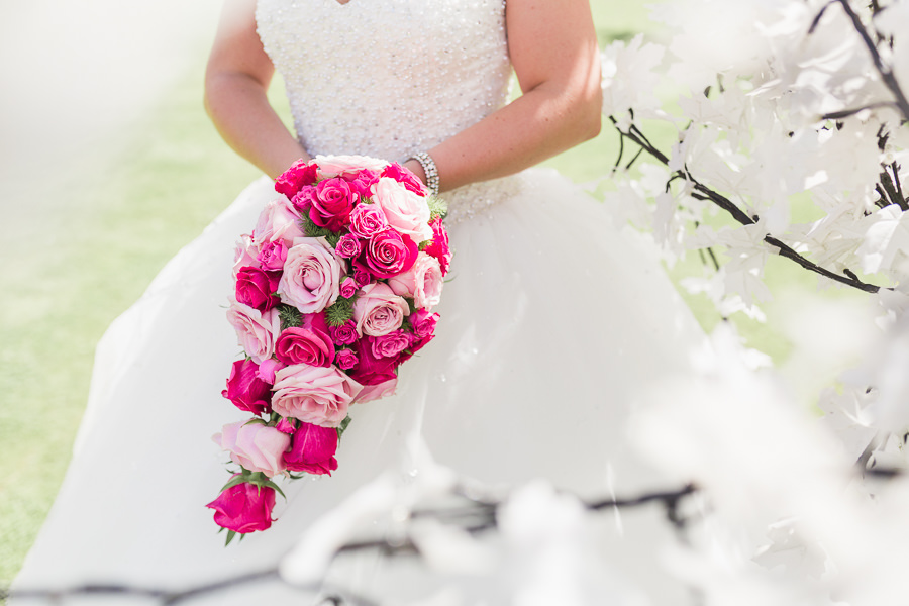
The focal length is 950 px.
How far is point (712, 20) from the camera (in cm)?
78.2
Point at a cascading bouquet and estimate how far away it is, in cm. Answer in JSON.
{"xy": [325, 319], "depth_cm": 100.5}
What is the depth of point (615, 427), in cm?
116.6
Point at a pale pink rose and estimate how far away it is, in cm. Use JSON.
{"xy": [313, 394], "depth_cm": 98.1}
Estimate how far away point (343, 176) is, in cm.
104.8
